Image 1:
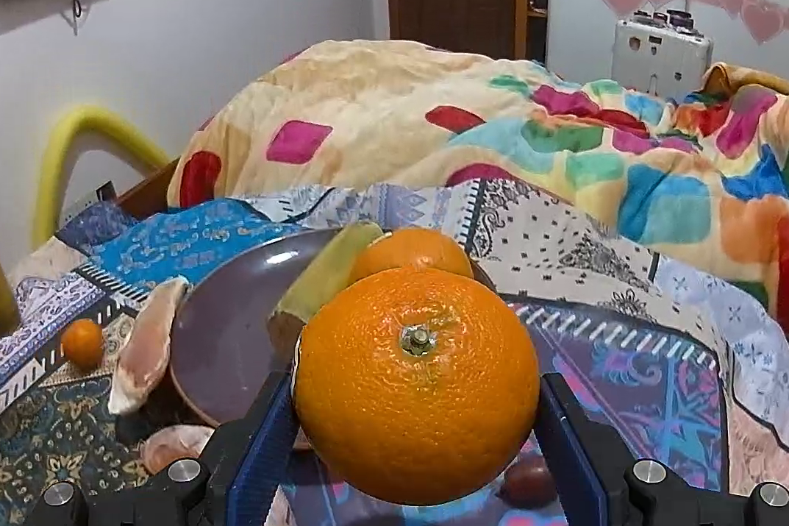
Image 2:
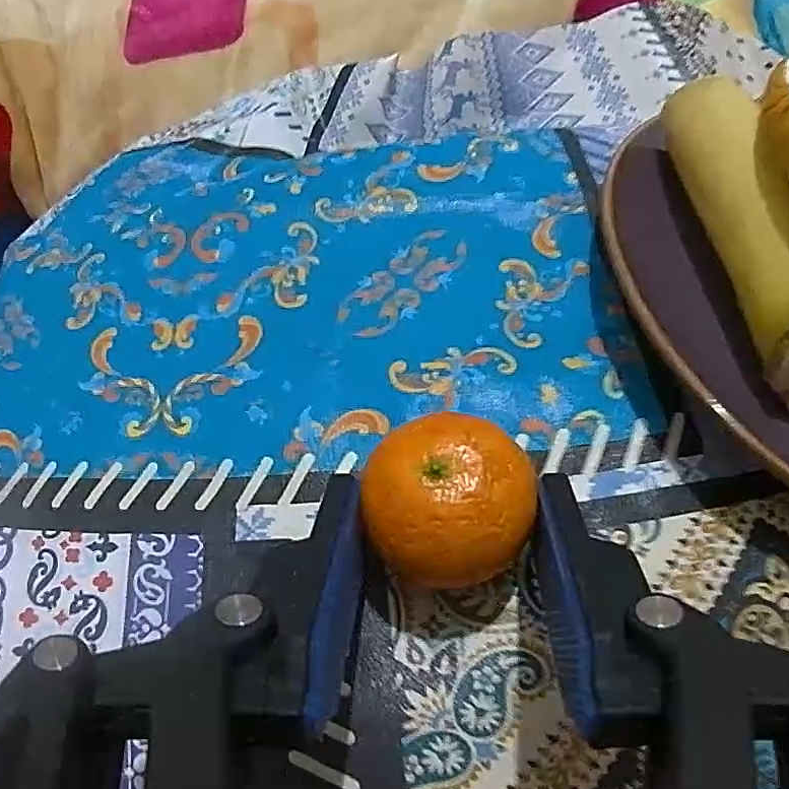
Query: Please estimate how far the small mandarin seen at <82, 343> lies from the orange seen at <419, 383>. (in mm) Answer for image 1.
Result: About 266 mm, straight-line.
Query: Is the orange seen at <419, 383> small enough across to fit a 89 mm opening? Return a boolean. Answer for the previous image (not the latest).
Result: true
